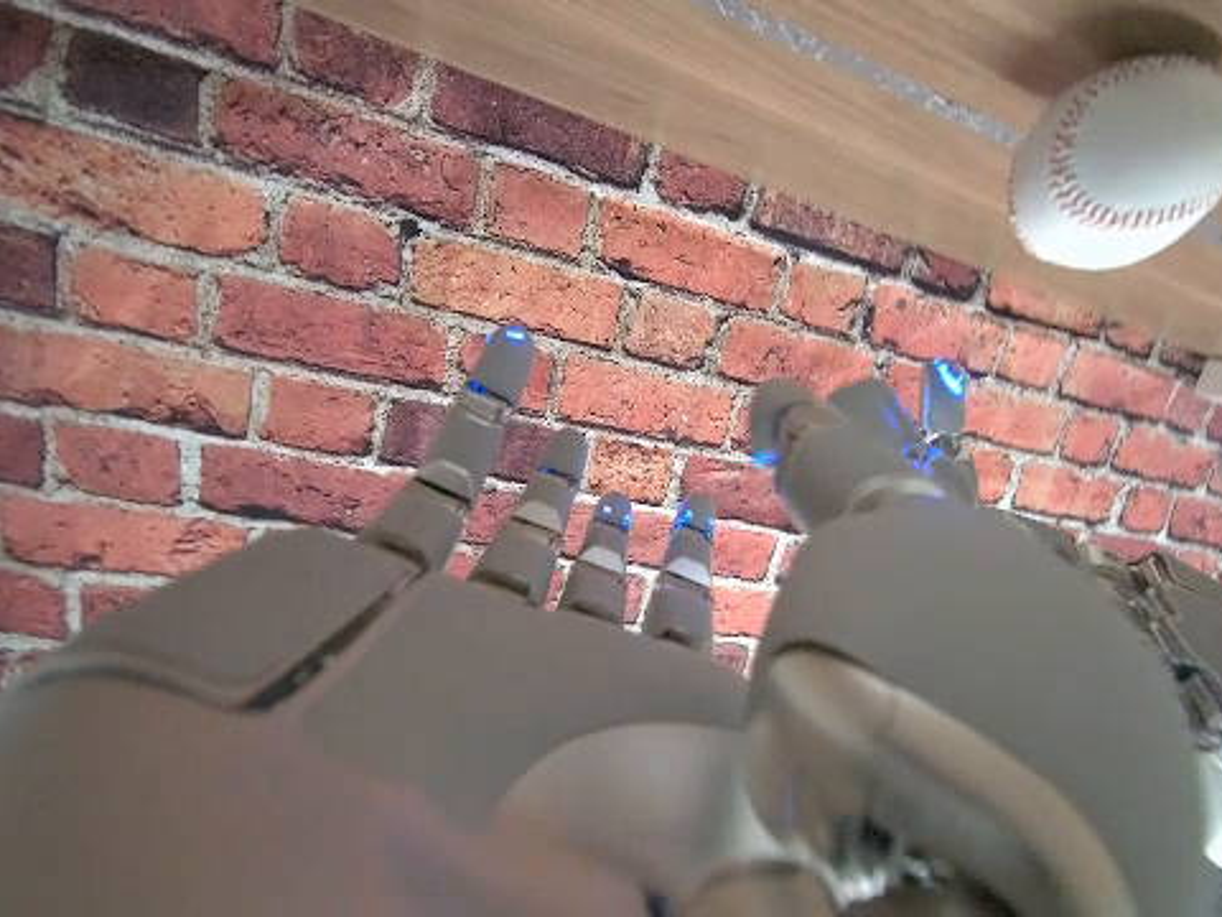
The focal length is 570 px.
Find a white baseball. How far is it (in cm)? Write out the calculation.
Pixel: (1121, 161)
Edges: (1082, 82), (1165, 248)
Apparent size = sqrt((1165 - 1082)^2 + (248 - 82)^2) = 186 px
Actual size ≈ 6.8 cm
Distance from the camera = focal length * actual size / apparent size = 570 * 6.8 / 186 = 20.8 cm
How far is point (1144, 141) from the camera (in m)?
0.206
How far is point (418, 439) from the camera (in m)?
0.533
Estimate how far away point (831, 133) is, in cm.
37.4
